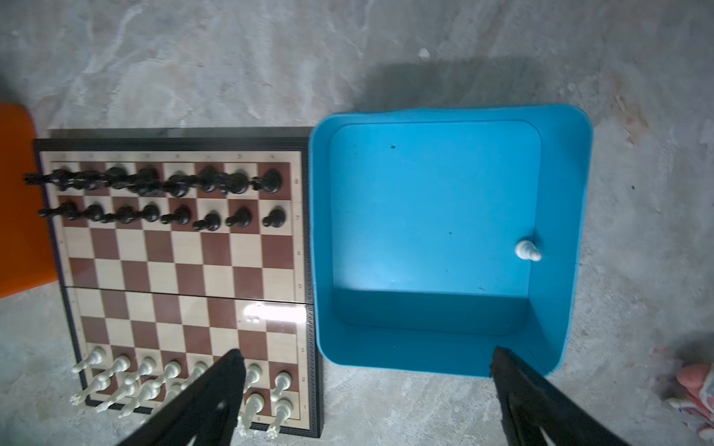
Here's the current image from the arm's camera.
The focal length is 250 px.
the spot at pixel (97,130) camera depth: 256mm
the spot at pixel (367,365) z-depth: 198mm
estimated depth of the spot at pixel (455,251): 232mm
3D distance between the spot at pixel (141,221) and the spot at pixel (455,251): 306mm
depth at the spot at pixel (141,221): 249mm
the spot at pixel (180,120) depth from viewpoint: 245mm
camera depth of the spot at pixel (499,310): 235mm
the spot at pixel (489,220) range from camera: 224mm
